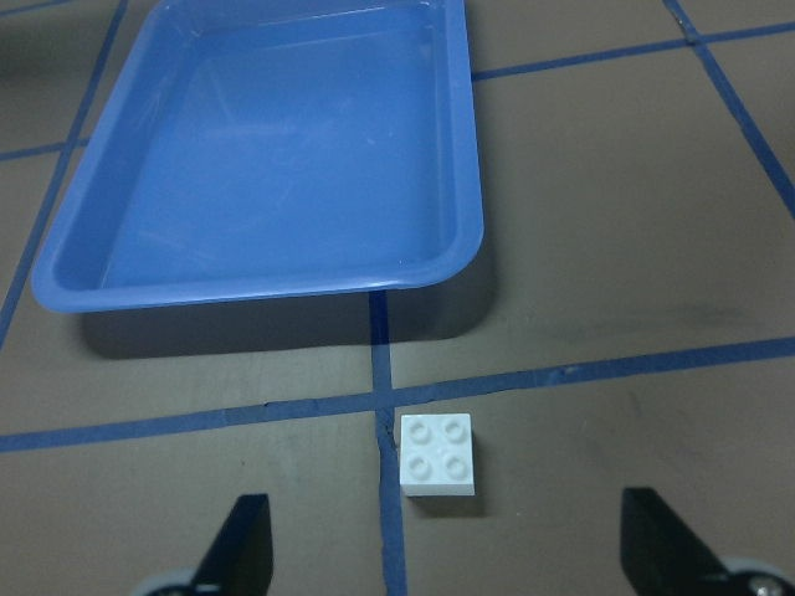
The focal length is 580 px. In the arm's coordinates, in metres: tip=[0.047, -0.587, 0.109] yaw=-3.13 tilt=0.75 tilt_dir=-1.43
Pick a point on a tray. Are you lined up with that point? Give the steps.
Tray: at (282, 149)
Spot straight below the gripper: (461, 576)
Gap right in the image: about -0.106 m
Gap up in the image: about 0.281 m
Image right, in the arm's axes = (cos(yaw), sin(yaw)) = (cos(-3.13), sin(-3.13)) = (-1.000, -0.012)
Image up, in the arm's axes = (-sin(yaw), cos(yaw)) = (0.012, -1.000)
Move = gap right * image right + gap up * image up = -0.106 * (-1.000, -0.012) + 0.281 * (0.012, -1.000) = (0.109, -0.280) m
New position = tip + move = (0.047, -0.587) + (0.109, -0.280) = (0.156, -0.867) m
Length of the move = sqrt(0.109^2 + (-0.280)^2) = 0.300 m
Lined up (within 0.02 m)? 0.300 >= 0.02, so no
